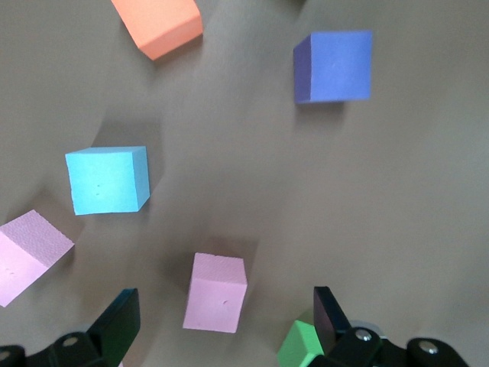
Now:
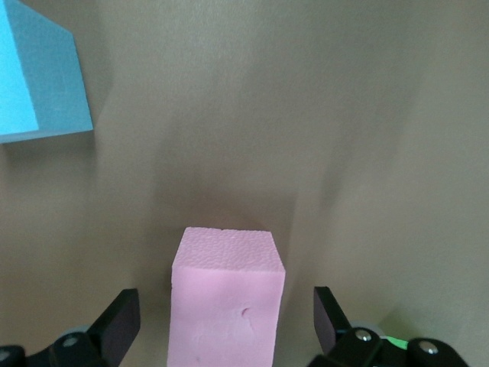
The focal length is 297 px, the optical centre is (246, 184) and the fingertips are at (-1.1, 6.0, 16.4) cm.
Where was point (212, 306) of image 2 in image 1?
[208, 298]
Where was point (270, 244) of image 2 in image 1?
[241, 267]
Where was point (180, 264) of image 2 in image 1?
[195, 277]
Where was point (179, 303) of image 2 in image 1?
[192, 296]
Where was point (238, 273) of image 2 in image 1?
[223, 283]
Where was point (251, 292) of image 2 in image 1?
[229, 293]
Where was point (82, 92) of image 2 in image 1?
[147, 178]
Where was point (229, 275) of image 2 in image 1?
[219, 284]
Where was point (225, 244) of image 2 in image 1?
[217, 265]
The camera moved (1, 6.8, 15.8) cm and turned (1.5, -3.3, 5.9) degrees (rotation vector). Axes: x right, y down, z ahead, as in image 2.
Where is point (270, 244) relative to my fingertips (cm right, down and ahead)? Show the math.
In image 1: (241, 267)
Lens distortion: small
With the camera's turn undone = (241, 267) rotated by (-1.5, 3.3, -5.9) degrees = (267, 275)
Shift in y = 275 - 244 = 31 px
Pixels from centre = 275 - 184 = 91 px
Depth = (focal length · move down - pixels from centre · move ahead) / shift = (297 · 6.8 - 91 · 15.8) / 31 = (2019.6 - 1437.8) / 31 = 581.8 / 31 = 18.8 cm
Right of the camera = (x - centre x) · depth / focal length = (270 - 246) · 18.8 / 297 = 1.5 cm
Down from the camera = (y - centre y) · depth / focal length = (244 - 184) · 18.8 / 297 = 3.8 cm
Offset = (right, down, depth) - fingertips = (1.5, 3.8, 18.8) - (-1.1, 6.0, 16.4) = (2.6, -2.2, 2.4) cm
Is that point where the fingertips would close? no
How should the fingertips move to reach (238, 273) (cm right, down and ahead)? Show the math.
In image 1: (223, 283)
Lens distortion: small, but the shift is too small to rely on once the turn is undone
Estimated depth ≈ 15.0 cm
Right of the camera = (x - centre x) · depth / focal length = (238 - 246) · 15.0 / 297 = -0.4 cm
Down from the camera = (y - centre y) · depth / focal length = (273 - 184) · 15.0 / 297 = 4.5 cm
Offset = (right, down, depth) - fingertips = (-0.4, 4.5, 15.0) - (-1.1, 6.0, 16.4) = (0.7, -1.5, -1.4) cm
Is that point where the fingertips would close? maybe
